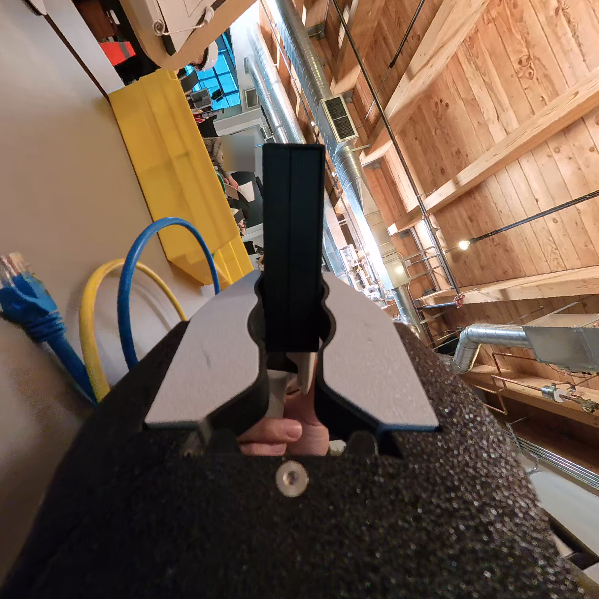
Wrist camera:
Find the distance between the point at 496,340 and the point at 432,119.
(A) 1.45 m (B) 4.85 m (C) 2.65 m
(C)
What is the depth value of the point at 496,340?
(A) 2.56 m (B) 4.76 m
(A)
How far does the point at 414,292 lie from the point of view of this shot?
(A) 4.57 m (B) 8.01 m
(A)
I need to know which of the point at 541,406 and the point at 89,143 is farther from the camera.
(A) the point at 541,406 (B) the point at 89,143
(A)
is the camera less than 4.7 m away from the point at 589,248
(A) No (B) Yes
(B)
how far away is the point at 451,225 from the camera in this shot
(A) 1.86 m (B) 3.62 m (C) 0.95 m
(B)
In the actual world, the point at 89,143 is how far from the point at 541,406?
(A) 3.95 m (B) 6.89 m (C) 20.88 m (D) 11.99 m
(A)
